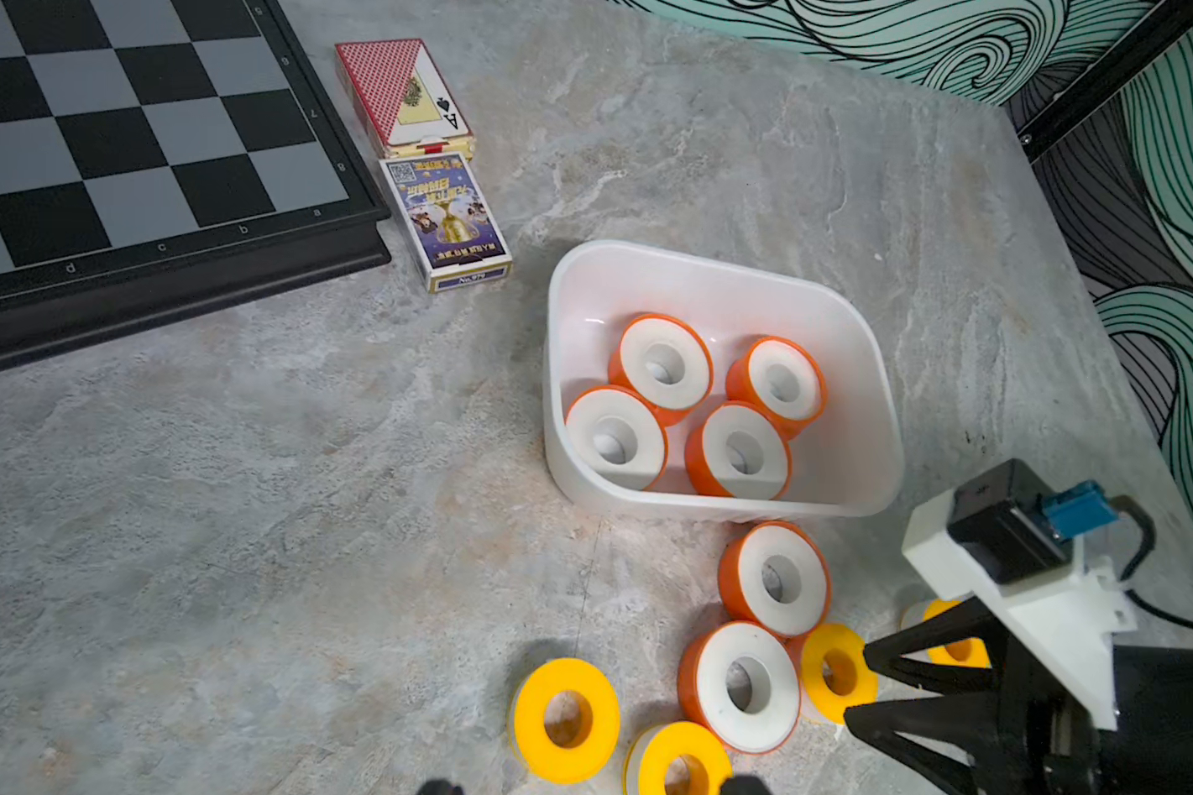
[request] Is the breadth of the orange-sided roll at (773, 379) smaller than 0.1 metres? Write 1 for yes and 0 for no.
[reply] 1
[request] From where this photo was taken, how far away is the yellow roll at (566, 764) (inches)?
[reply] approx. 11.8 inches
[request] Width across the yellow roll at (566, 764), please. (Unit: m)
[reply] approx. 0.058 metres
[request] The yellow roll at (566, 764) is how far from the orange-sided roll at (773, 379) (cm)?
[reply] approx. 29.6 centimetres
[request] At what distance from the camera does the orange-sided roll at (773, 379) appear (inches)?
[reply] approx. 17.1 inches
